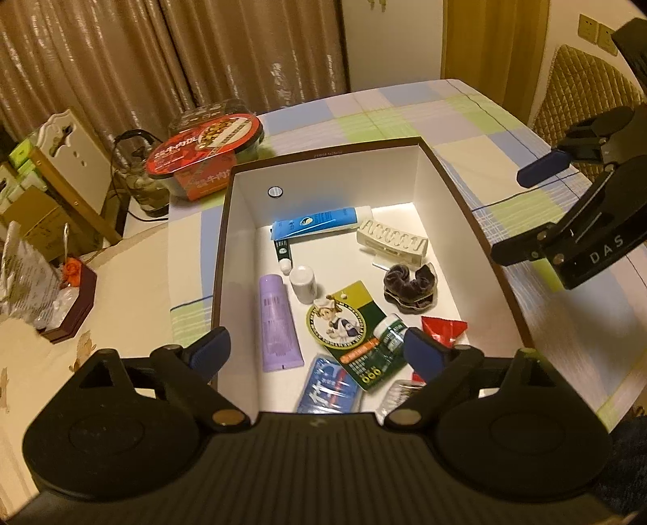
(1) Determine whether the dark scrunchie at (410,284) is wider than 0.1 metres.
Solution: No
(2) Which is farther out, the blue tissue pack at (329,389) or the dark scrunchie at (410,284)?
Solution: The dark scrunchie
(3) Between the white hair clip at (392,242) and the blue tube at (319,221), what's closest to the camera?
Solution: The white hair clip
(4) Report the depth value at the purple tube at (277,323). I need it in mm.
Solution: 325 millimetres
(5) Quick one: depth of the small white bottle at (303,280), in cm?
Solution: 32.2 centimetres
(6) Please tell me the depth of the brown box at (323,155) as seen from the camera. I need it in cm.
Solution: 35.5 centimetres
